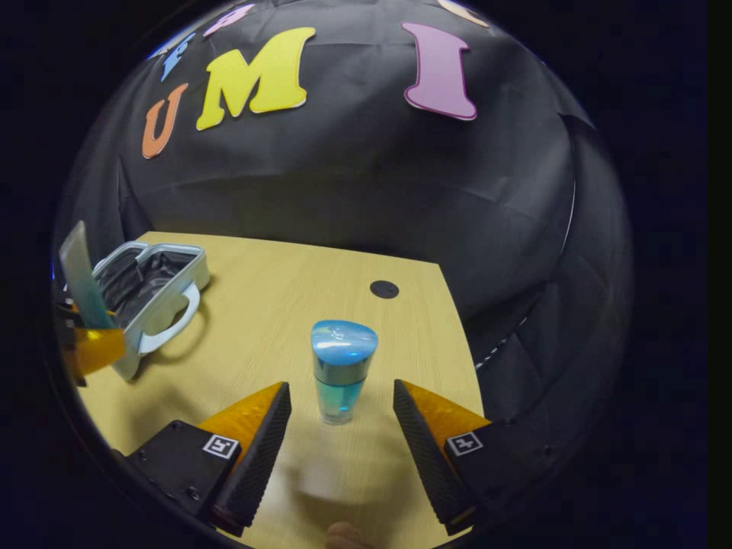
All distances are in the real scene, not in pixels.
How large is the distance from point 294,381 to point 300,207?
48.6cm

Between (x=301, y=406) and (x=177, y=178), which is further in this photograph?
(x=177, y=178)

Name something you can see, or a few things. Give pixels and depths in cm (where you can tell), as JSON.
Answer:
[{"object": "suitcase", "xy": [155, 286], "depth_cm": 38.0}, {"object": "tube", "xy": [79, 284]}, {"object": "tall blue-green bottle", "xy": [339, 370]}, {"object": "wooden table", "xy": [281, 305], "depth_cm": 39.9}, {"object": "round black grommet", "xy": [383, 290], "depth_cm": 48.0}]

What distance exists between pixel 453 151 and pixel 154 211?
0.882m

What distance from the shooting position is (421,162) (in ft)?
1.725

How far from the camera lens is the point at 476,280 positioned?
705 millimetres

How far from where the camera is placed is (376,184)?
22.14 inches

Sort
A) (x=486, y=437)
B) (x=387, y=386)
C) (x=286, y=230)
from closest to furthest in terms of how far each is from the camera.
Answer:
(x=486, y=437)
(x=387, y=386)
(x=286, y=230)

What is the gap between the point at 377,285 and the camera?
49.2 centimetres

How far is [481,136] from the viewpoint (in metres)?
0.468

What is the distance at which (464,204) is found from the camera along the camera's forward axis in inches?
22.58

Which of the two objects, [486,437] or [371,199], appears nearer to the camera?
[486,437]

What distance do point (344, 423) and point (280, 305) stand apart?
0.247 m

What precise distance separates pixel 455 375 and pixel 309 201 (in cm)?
53.5

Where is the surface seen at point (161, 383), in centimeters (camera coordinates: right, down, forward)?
(-26.8, 15.9, 21.5)

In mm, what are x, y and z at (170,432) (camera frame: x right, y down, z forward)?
(-71, 65, 52)

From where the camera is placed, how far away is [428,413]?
3.84 inches

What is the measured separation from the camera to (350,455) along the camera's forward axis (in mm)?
193
